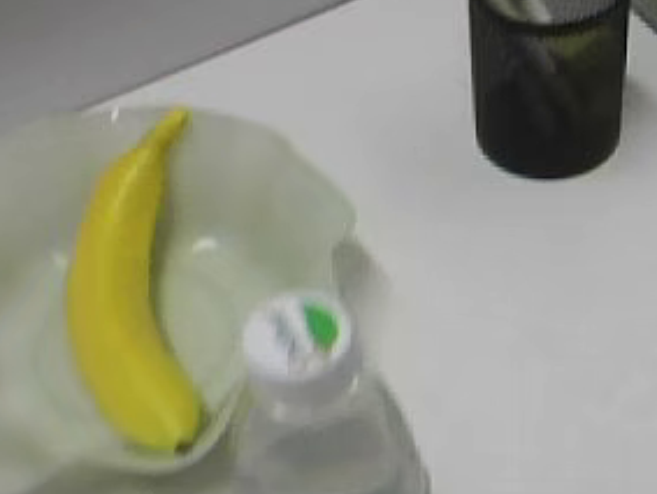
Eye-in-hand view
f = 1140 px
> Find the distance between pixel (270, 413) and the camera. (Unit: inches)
12.9in
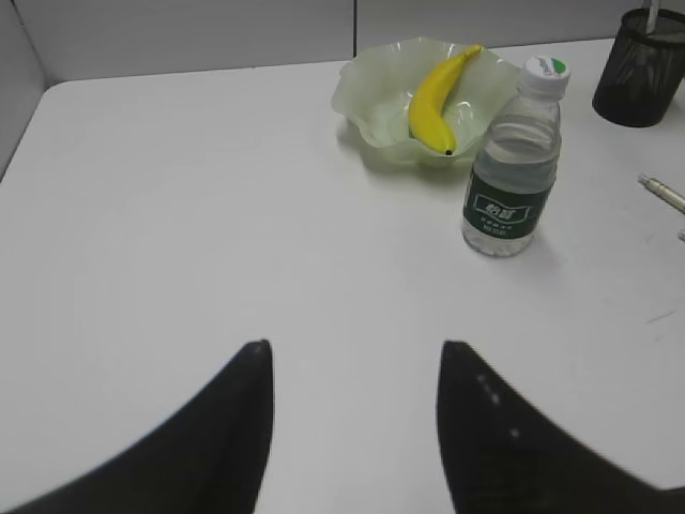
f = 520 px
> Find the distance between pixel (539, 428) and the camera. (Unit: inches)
3.2in
